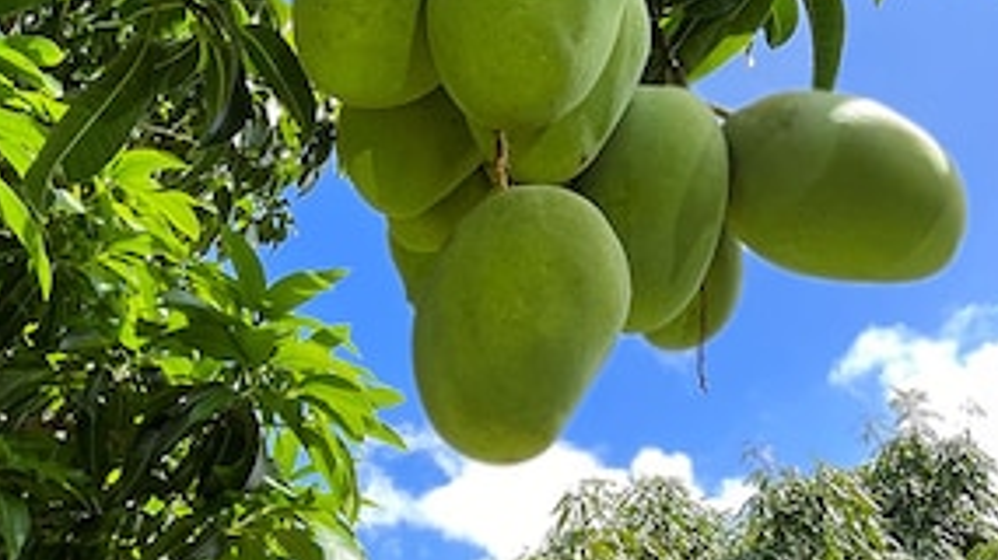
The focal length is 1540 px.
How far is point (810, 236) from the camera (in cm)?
73.7
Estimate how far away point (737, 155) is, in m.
0.761
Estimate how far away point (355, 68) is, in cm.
71.2
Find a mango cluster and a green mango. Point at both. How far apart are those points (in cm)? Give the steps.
Mango cluster: pixel (576, 159), depth ≈ 72.7 cm
Green mango: pixel (516, 320), depth ≈ 66.9 cm
Offset in the image plane ≈ 8.6 cm
Depth offset = 72.7 - 66.9 = 5.8 cm
Total distance = √(offset in the image plane² + depth offset²) = √(8.6² + 5.8²) = 10.4 cm
